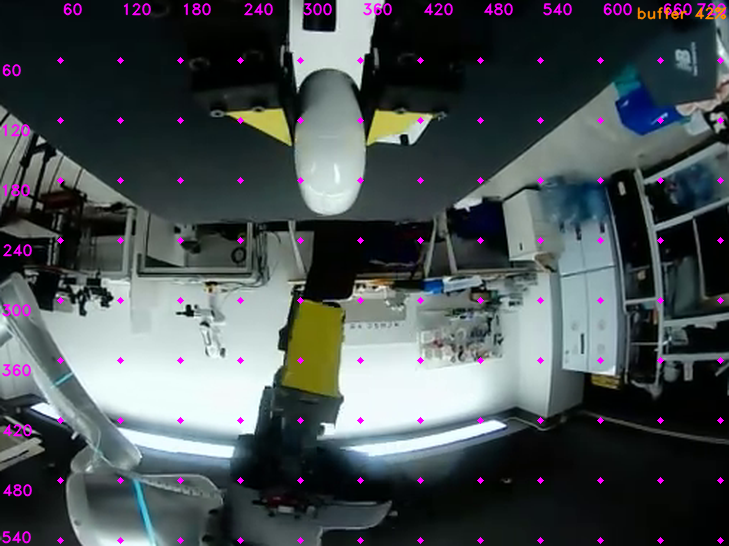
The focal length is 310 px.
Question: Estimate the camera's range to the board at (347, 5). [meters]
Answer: Its depth is about 0.15 m.

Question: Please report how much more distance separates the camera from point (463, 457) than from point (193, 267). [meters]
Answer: Something like 0.76 m.

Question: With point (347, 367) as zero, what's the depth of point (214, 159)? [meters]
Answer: -2.72 m, approximately.

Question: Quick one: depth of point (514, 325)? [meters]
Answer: Roughly 3.58 m.

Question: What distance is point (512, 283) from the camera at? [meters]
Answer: The depth is 3.07 m.

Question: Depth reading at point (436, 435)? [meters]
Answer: Approximately 2.88 m.

